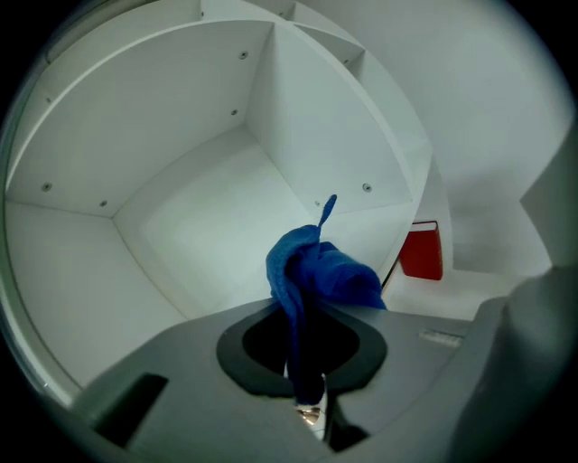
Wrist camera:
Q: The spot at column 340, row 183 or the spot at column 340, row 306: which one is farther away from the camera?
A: Looks like the spot at column 340, row 183.
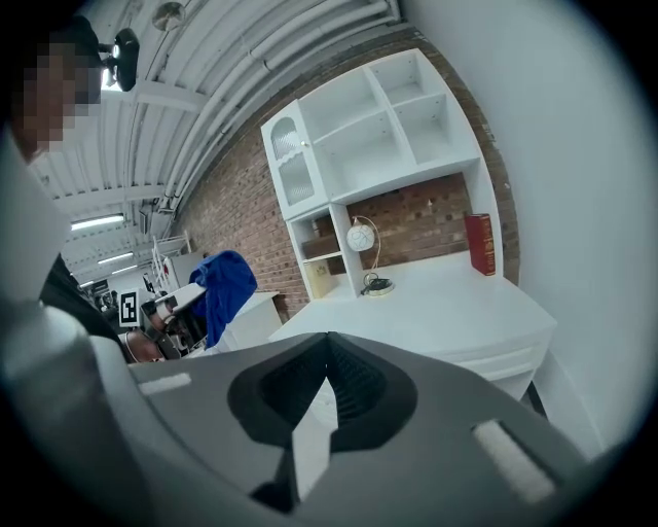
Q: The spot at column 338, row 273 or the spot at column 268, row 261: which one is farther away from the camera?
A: Looks like the spot at column 268, row 261.
